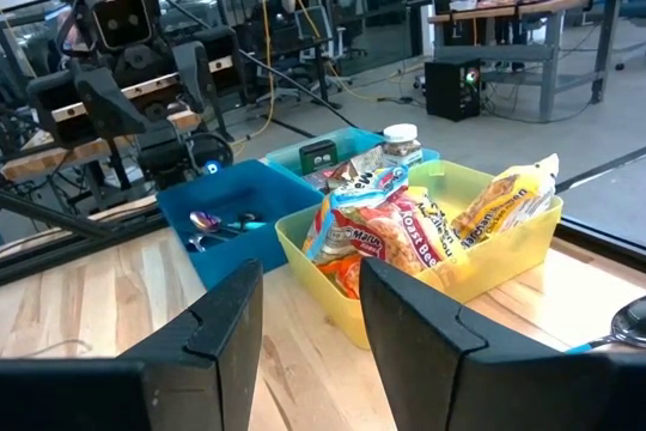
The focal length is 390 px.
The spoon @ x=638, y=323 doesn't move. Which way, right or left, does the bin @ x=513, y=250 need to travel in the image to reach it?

right

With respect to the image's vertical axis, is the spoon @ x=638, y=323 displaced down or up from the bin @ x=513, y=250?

down

